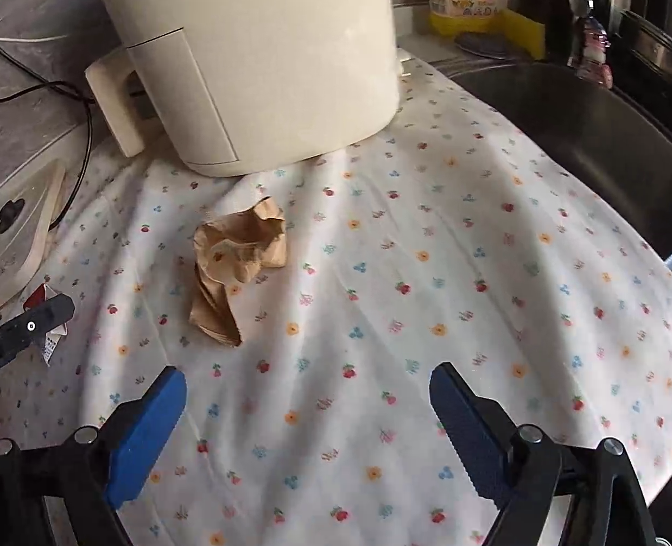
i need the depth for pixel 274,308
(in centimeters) about 19.0 cm
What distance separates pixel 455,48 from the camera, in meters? about 0.369 m
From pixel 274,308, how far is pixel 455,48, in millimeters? about 431 mm
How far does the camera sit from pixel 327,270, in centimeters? about 20.0 cm
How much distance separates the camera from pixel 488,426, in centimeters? about 7.5 cm
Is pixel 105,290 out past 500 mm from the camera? no
